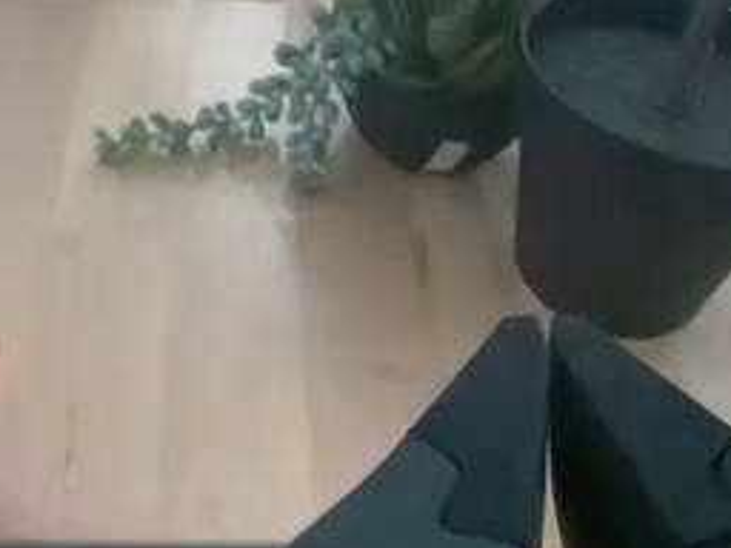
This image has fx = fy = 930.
How far do you reckon the small succulent at pixel (409, 44) is from the spot at pixel (469, 166)? Reply in plain English.
=> roughly 7.6 cm
The spot at pixel (67, 369) and the spot at pixel (469, 166): how much farther off is the second one? Reply in plain English.
=> Depth difference is 9.5 cm.
Looking at this photo, what's the depth of the spot at pixel (526, 15)? Reply in plain English.
=> Looks like 34.2 cm.
Check whether the distance from the camera to the small succulent at pixel (409, 44) exceeds 50 cm.
=> no
depth of the spot at pixel (643, 309)
Reply in plain English.
=> The depth is 34.4 cm.
Compute the depth of the spot at pixel (652, 1) in camera coordinates. Reply in plain English.
=> Depth: 36.7 cm.
Let me know the depth of the spot at pixel (289, 401). Reply in plain English.
=> The spot at pixel (289, 401) sits about 32.1 cm away.
